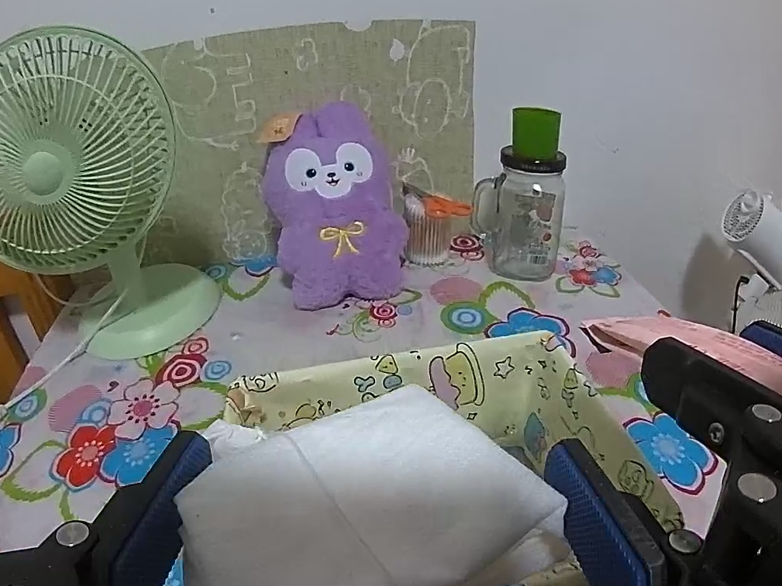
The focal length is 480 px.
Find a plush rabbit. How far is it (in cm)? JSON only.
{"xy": [335, 208], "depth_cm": 46.0}
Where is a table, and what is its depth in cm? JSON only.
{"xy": [293, 340], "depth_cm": 44.8}
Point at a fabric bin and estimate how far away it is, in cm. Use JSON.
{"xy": [525, 379], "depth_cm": 28.9}
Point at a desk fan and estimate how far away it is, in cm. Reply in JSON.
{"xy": [60, 170], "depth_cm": 28.9}
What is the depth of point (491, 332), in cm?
44.1
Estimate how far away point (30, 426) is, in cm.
34.6
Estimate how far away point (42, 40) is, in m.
0.247
